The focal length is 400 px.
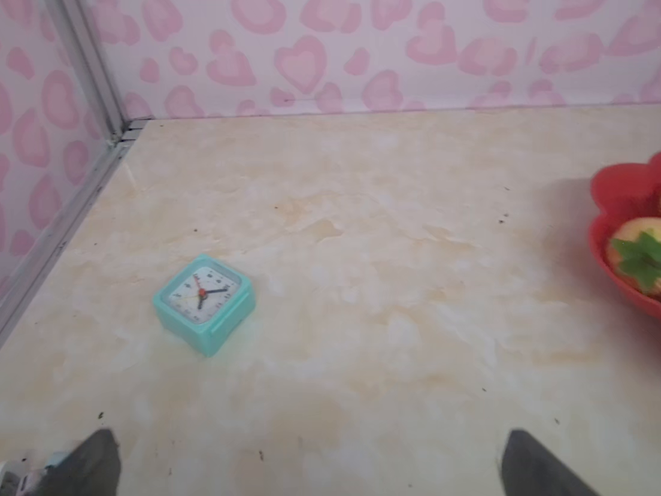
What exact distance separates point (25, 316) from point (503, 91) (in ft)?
2.03

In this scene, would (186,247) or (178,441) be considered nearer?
(178,441)

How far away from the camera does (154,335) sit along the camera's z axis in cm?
32.7

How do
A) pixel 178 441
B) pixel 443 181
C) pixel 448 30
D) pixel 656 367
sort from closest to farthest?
pixel 178 441
pixel 656 367
pixel 443 181
pixel 448 30

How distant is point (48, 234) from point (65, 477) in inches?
19.78

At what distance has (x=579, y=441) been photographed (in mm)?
271

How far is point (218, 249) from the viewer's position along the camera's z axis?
0.39 metres

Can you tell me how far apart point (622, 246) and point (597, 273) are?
0.06 metres

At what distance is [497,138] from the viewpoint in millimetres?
503

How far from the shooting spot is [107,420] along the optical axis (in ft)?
0.93

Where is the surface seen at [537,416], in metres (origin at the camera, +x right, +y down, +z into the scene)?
(0.136, 0.103, 0.281)

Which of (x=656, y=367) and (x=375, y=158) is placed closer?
(x=656, y=367)

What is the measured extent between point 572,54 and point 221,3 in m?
0.46

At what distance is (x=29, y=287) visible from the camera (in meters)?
0.41

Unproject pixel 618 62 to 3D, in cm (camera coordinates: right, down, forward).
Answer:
(38.0, -23.2, 54.3)

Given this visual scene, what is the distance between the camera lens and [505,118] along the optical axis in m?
0.53

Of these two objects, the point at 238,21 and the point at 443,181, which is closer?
the point at 443,181

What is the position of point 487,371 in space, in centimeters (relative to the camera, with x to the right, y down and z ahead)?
(11.2, 8.2, 30.2)

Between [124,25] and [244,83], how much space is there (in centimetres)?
17.2

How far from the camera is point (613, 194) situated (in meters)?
0.36

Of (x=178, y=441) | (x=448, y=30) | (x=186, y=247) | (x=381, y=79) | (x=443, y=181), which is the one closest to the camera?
(x=178, y=441)

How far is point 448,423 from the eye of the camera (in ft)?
0.92

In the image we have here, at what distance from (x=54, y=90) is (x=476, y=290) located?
0.54 metres
